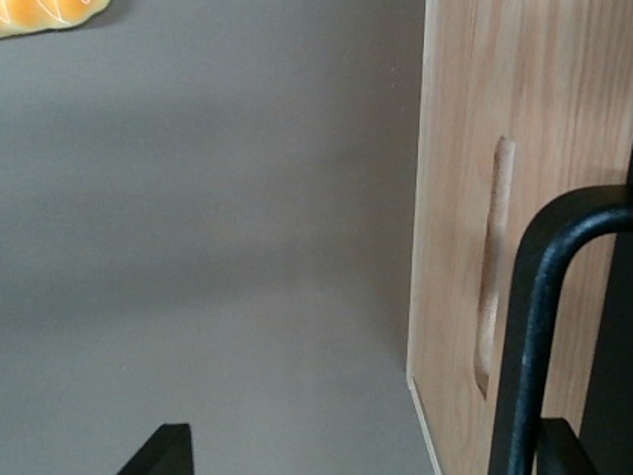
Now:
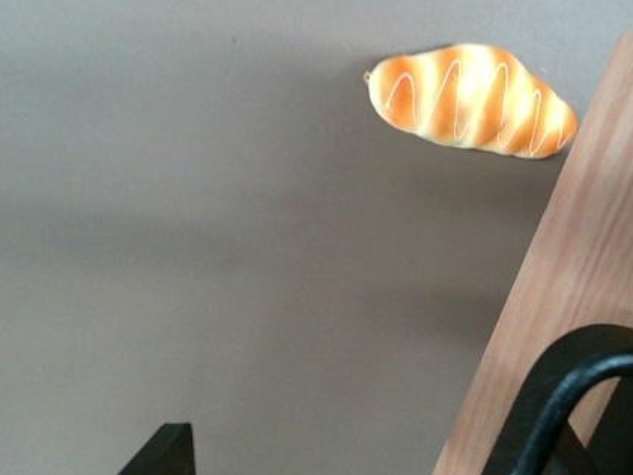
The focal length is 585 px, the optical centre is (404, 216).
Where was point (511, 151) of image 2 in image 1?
[26, 23]
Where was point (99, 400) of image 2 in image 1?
out of view
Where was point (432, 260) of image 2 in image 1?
[45, 175]
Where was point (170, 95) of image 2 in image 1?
out of view
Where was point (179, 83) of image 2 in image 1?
out of view
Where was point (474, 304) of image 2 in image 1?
[123, 208]
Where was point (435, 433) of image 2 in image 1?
[160, 353]
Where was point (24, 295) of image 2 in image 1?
out of view
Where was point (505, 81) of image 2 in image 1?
out of view
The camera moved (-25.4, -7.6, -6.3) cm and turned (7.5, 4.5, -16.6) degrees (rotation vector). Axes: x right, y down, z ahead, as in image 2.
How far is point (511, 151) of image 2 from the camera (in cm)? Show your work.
In image 1: (26, 23)
Lens distortion: small
Corrected for the turn = (26, 23) rotated by (-7.5, -4.5, 16.6) degrees = (40, -9)
Shift in x = 40 - 511 = -471 px
Pixels from centre = 40 - 404 = -364 px
Depth = (focal length * move right - pixels from centre * move ahead) / shift = (585 * (-25.4) - (-364) * (-6.3)) / (-471) = (-14859 - 2293.2) / (-471) = -17152.2 / (-471) = 36.4 cm
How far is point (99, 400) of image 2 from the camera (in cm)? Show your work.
In image 1: out of view, so can't triangulate
Depth: about 39.1 cm
